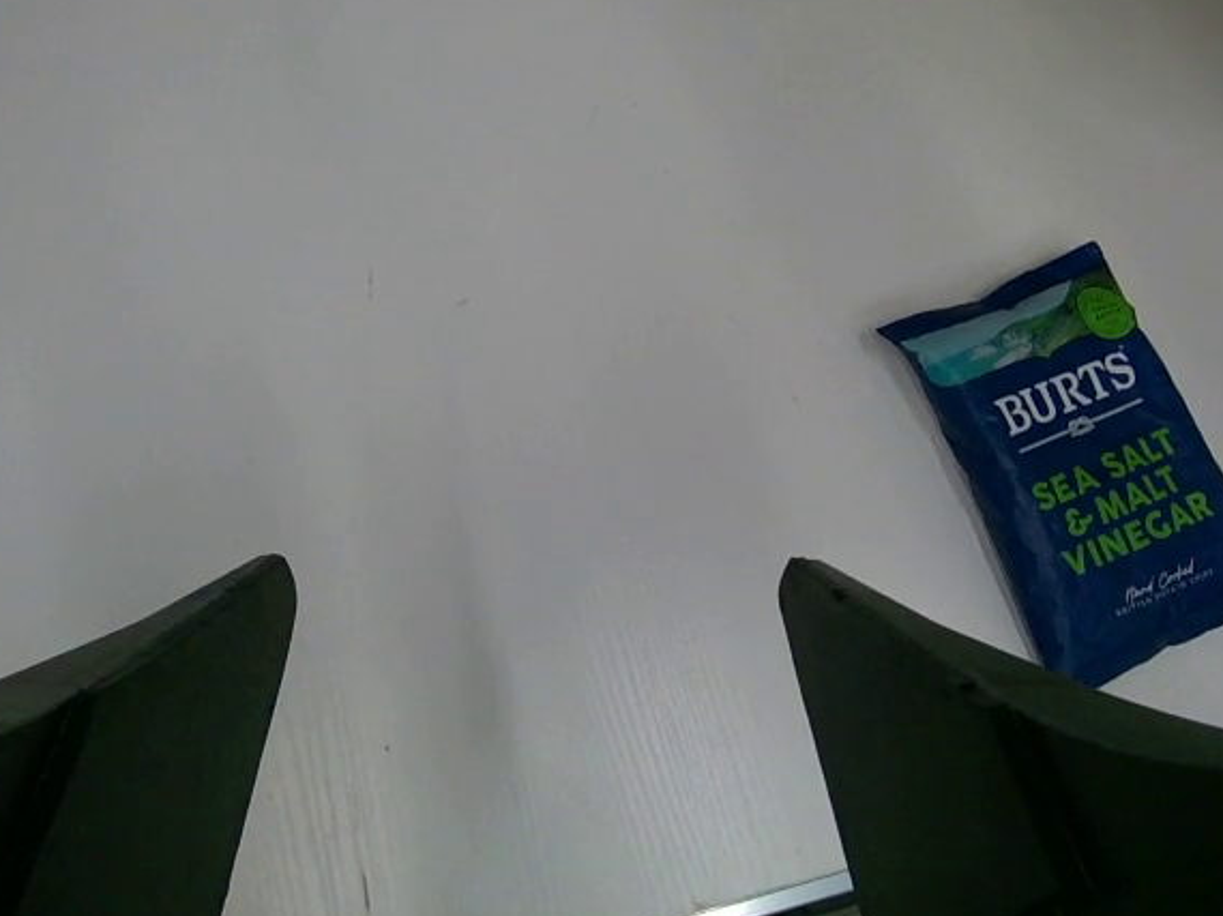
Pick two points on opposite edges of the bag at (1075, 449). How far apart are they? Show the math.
Actual span: about 18.7 cm
Endpoints: (997, 290), (1172, 644)
Apparent span = sqrt((1172 - 997)^2 + (644 - 290)^2) = 395 px
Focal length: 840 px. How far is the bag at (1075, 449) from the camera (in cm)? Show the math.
Distance from the camera = focal length * actual span / apparent span = 840 * 18.7 / 395 = 39.8 cm
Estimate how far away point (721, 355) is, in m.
0.417
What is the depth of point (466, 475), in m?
0.392
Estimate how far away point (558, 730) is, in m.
0.367
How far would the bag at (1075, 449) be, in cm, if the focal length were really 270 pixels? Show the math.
Distance from the camera = focal length * actual span / apparent span = 270 * 18.7 / 395 = 12.8 cm
